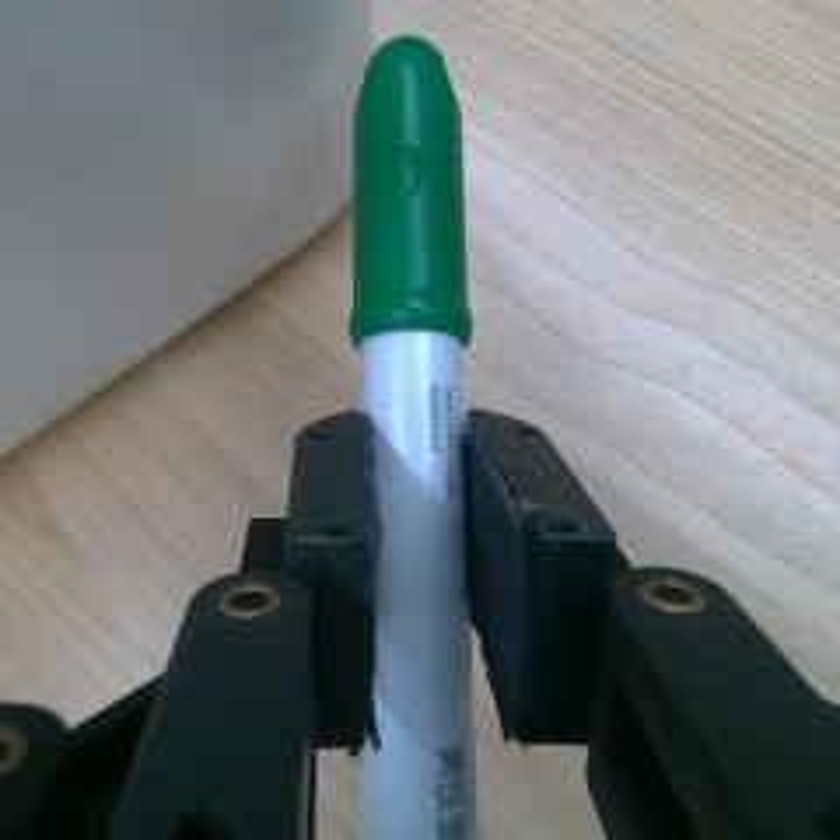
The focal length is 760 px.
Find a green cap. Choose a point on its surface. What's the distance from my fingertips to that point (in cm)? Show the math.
Where the fingertips would meet: at (409, 464), depth ≈ 11.2 cm
Green cap: at (407, 145), depth ≈ 10.2 cm
Ahead = object depth − fingertip depth = 10.2 − 11.2 = -1.0 cm
Right of the fingertips ≈ -0.1 cm
Down from the fingertips ≈ -4.3 cm
Straight-line distance = √(ahead² + right² + down²) = √((-1.0)² + (-0.1)² + (-4.3)²) = 4.4 cm
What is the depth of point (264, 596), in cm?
7.2
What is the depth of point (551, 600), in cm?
7.4
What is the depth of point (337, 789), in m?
0.14
